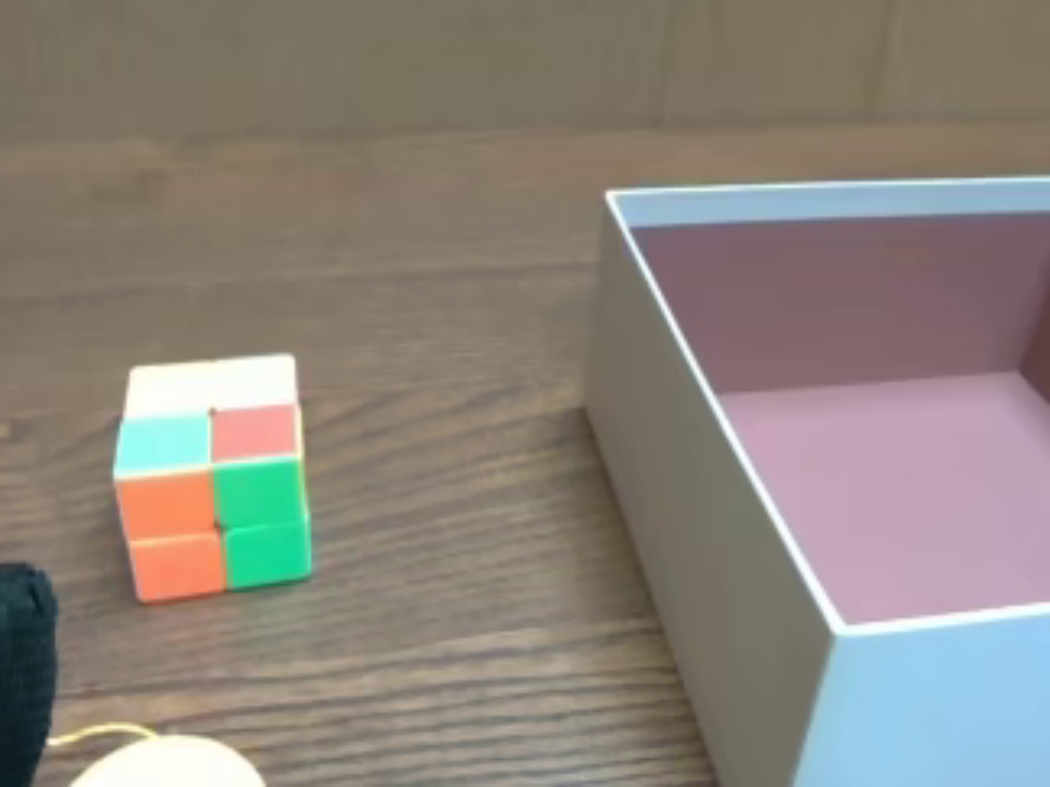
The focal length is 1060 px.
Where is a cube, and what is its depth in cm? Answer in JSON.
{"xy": [215, 513], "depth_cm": 29.3}
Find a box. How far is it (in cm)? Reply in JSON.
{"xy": [954, 409], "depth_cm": 41.5}
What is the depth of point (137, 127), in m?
0.58
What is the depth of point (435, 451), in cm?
37.3
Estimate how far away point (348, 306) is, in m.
0.45
